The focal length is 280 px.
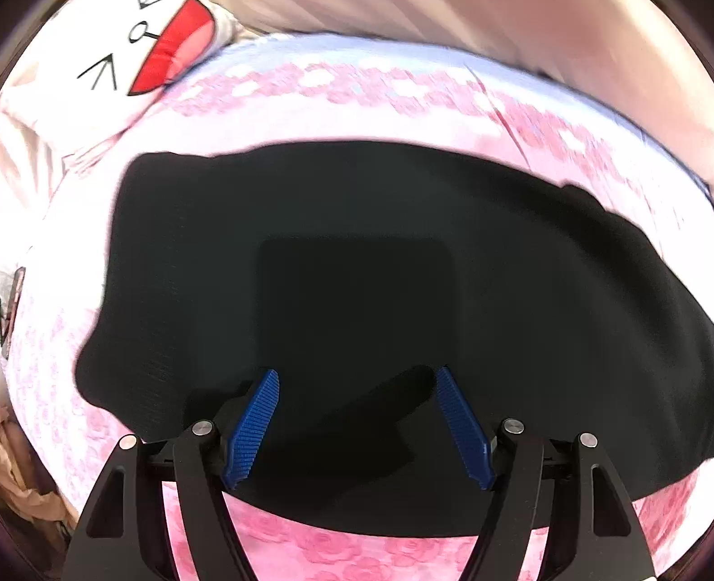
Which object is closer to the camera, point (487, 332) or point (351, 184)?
point (487, 332)

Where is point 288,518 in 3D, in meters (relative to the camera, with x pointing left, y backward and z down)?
(0.040, -0.118, 0.130)

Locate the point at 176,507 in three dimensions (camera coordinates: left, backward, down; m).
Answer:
(0.128, -0.120, 0.149)

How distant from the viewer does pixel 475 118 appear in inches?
9.31

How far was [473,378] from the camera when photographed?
0.451 feet

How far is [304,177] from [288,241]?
4.7 centimetres

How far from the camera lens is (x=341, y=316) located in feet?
0.481

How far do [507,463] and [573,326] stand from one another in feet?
0.441

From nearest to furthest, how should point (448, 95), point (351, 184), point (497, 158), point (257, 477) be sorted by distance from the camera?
point (257, 477) < point (351, 184) < point (497, 158) < point (448, 95)

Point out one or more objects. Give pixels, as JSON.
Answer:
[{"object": "beige blanket", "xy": [492, 23]}, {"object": "pink rose-print bedsheet", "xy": [357, 553]}]

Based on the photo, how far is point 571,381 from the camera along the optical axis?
133 mm

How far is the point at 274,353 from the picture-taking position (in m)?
0.141

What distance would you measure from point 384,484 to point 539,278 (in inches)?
6.10

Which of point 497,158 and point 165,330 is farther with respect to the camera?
point 497,158

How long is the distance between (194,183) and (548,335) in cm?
26.4

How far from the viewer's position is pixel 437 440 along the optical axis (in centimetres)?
12.9

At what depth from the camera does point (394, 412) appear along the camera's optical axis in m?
0.133

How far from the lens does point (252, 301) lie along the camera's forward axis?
0.486 ft
